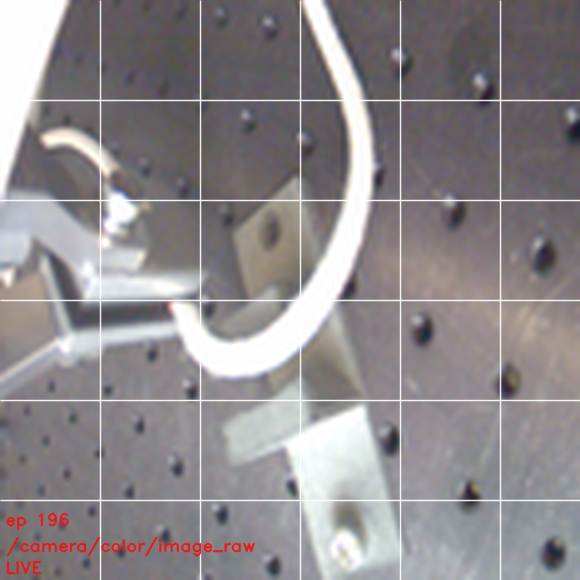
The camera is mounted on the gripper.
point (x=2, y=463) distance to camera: 29.0 centimeters
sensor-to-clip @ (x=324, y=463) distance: 14.4 centimeters
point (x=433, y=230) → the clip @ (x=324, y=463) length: 5.7 centimeters
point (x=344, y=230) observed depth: 10.9 centimeters
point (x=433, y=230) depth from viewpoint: 12.8 centimeters
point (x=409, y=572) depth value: 13.1 centimeters
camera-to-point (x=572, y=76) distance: 10.6 centimeters
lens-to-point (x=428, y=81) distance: 12.8 centimeters
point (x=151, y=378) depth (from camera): 19.4 centimeters
